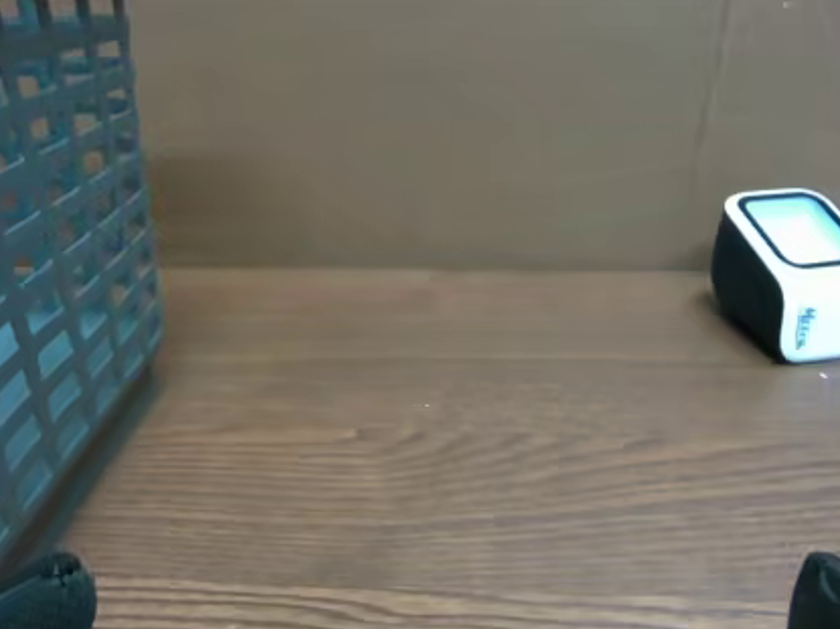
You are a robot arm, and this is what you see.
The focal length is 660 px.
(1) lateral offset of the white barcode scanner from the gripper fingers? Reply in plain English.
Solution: I'd say 25.2 centimeters right.
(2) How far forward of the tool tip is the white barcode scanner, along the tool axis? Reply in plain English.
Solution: Something like 35.0 centimeters.
